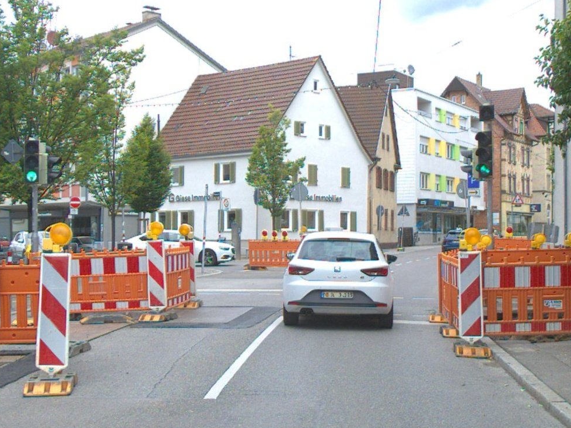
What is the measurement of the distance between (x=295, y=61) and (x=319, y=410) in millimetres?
48722

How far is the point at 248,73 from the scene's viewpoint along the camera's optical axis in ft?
191

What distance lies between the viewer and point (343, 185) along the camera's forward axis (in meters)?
56.0

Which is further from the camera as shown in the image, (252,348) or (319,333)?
(319,333)

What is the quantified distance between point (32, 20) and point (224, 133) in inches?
1209

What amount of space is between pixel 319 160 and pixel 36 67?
32.1m

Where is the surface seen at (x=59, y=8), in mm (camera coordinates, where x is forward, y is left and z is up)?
(24188, 5797, 5013)

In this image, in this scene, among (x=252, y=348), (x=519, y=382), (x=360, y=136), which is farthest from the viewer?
(x=360, y=136)

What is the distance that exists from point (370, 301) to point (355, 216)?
43.0m

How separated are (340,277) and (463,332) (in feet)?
8.37

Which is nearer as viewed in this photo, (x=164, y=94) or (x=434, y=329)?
(x=434, y=329)

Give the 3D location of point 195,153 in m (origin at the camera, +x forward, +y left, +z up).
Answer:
(54.17, 5.19, 3.31)

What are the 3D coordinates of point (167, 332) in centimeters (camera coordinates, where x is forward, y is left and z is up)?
(1369, 172, -164)

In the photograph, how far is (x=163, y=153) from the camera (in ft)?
158

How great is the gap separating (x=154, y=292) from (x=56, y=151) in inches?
414

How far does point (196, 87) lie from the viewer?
6089 centimetres

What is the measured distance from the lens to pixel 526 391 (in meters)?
9.20

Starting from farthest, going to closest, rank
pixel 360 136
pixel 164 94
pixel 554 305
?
pixel 360 136 > pixel 164 94 > pixel 554 305

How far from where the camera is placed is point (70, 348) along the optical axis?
11161 millimetres

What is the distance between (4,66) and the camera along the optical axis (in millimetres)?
24048

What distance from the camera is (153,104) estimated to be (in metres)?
58.6

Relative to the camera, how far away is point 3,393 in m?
8.94

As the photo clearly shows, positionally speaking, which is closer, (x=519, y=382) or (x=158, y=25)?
(x=519, y=382)
